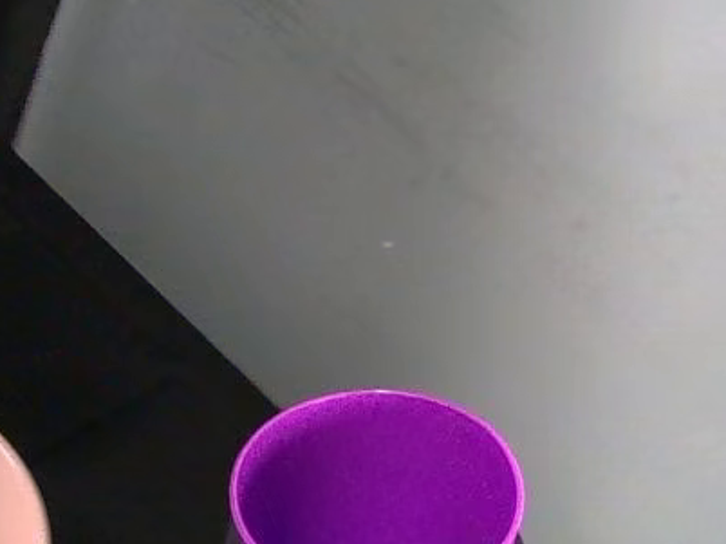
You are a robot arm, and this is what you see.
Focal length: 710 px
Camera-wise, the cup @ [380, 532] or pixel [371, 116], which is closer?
the cup @ [380, 532]
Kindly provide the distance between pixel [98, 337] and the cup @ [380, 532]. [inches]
around 12.2 inches
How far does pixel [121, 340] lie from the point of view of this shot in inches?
around 17.1 inches
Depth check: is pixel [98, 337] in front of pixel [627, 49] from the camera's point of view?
yes
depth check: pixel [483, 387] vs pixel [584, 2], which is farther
pixel [483, 387]
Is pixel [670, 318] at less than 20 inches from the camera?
no
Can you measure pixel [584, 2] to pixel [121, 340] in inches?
around 19.4 inches
